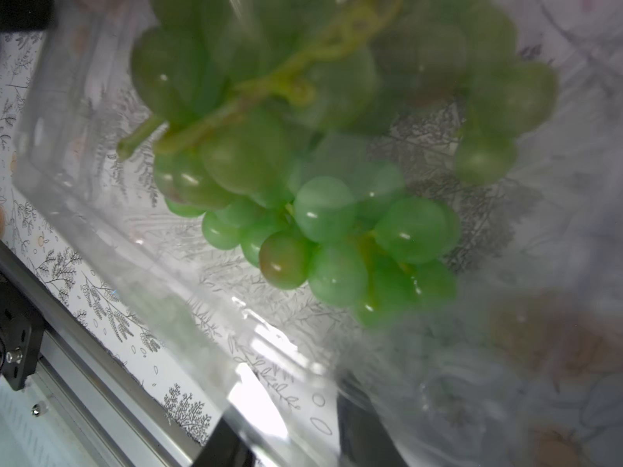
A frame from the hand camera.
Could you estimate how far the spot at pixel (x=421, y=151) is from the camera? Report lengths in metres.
The depth is 0.108 metres.

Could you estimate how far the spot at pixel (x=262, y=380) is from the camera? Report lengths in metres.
The depth is 0.140 metres.

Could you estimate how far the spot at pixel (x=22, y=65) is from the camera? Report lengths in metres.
The depth is 0.250 metres.

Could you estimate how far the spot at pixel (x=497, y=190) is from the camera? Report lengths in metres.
The depth is 0.105 metres.

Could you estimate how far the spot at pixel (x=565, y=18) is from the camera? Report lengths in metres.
The depth is 0.099 metres.

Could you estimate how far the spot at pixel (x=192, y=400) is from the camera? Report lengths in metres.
The depth is 0.156 metres.

